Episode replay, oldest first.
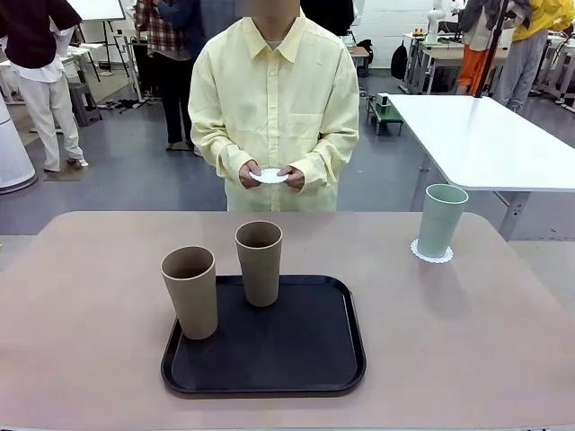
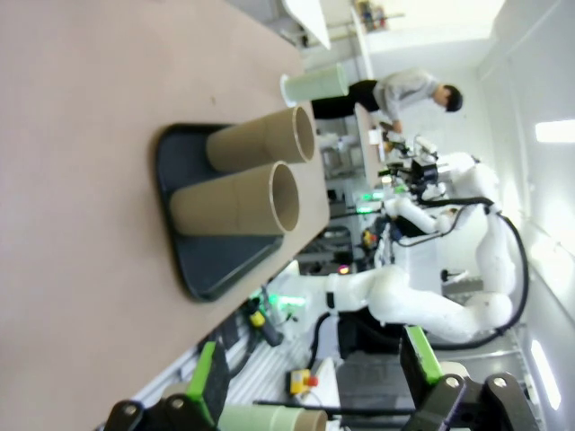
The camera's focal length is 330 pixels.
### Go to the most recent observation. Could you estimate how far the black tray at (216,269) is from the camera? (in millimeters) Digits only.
503

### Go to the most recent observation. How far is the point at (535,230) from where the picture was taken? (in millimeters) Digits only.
3196

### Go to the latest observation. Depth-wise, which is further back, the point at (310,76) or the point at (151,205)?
point at (310,76)

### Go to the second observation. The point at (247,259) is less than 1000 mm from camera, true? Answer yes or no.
yes

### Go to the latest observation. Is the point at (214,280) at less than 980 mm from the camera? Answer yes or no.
yes

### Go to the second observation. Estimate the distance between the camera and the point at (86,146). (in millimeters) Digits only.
302

